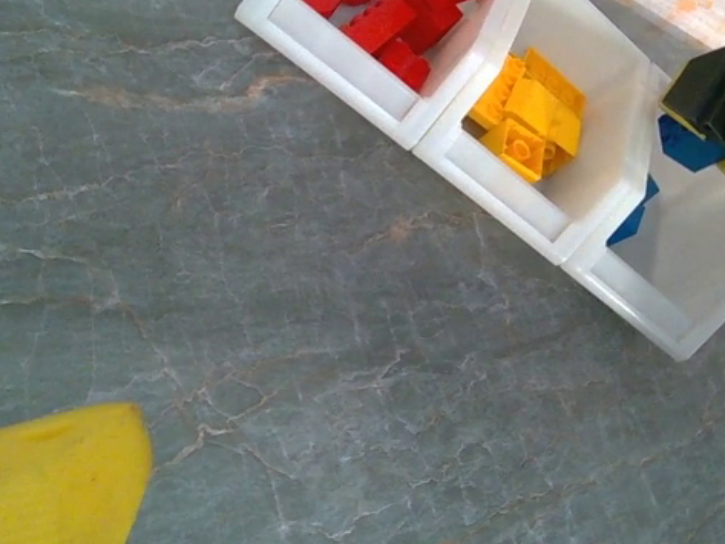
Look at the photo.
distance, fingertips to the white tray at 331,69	26.7 cm
